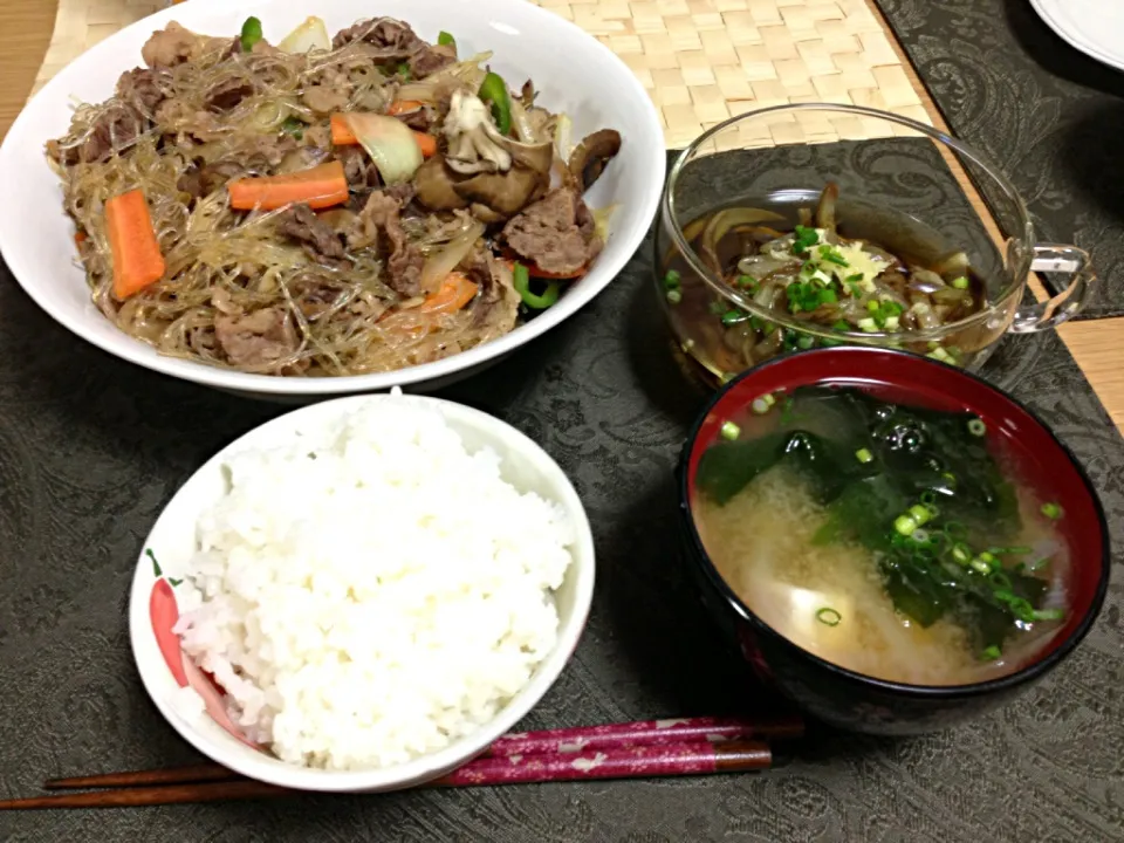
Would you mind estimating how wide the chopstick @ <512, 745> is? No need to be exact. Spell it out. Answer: Seven millimetres.
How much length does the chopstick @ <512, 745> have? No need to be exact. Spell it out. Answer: Two hundred six millimetres.
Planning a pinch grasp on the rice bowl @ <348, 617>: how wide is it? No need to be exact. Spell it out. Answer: One hundred twenty-two millimetres.
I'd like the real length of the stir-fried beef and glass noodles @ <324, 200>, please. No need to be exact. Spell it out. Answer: One hundred eighty-five millimetres.
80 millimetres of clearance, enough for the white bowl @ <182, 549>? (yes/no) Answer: No.
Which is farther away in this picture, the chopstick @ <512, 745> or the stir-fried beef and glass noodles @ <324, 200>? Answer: The stir-fried beef and glass noodles.
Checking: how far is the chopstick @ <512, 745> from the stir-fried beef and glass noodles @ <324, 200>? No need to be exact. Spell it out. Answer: One hundred ninety-eight millimetres.
